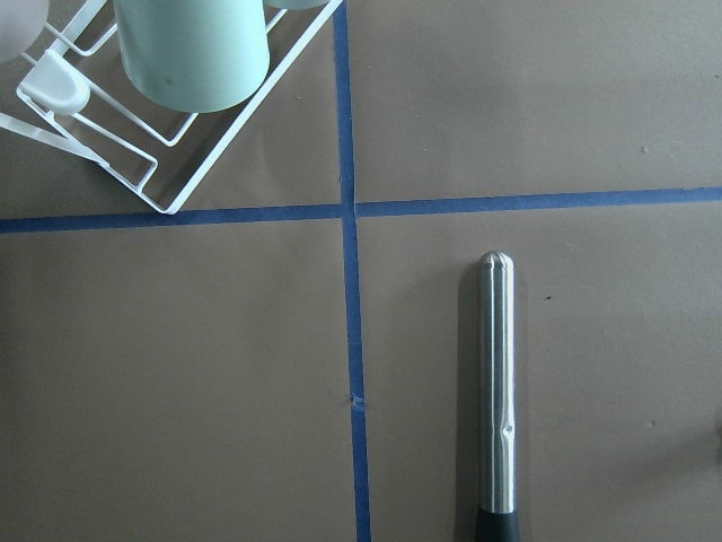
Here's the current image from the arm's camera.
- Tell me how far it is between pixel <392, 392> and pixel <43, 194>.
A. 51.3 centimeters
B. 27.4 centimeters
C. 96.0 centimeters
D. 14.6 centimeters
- B.
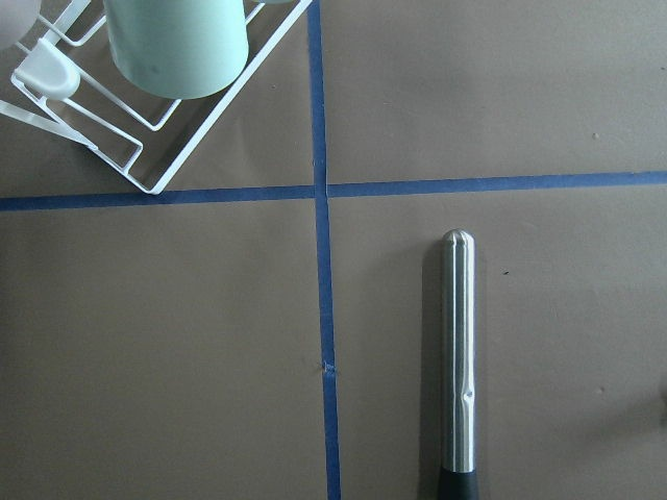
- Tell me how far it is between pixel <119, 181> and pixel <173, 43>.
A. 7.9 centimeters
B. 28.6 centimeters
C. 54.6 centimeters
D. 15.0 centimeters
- D.
